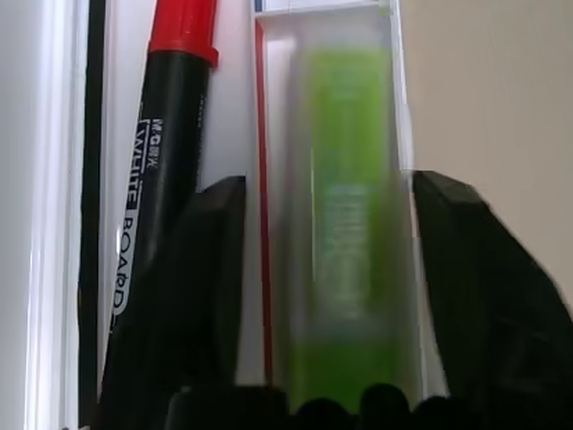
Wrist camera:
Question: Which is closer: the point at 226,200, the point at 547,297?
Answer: The point at 547,297

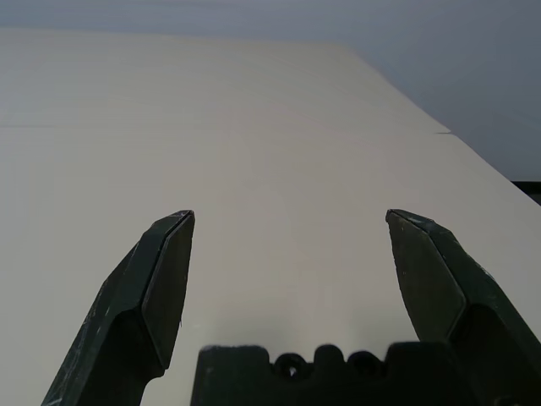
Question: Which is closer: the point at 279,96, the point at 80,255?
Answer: The point at 80,255

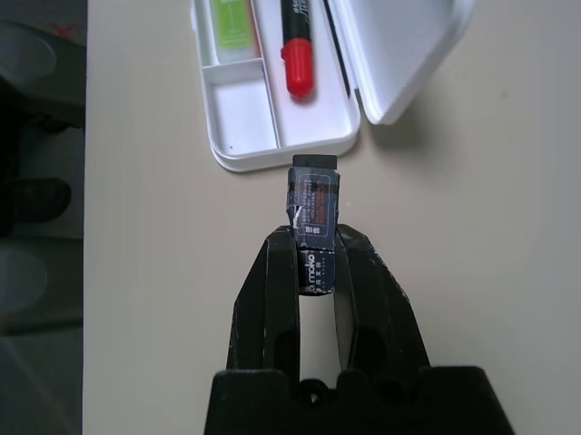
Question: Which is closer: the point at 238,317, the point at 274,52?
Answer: The point at 238,317

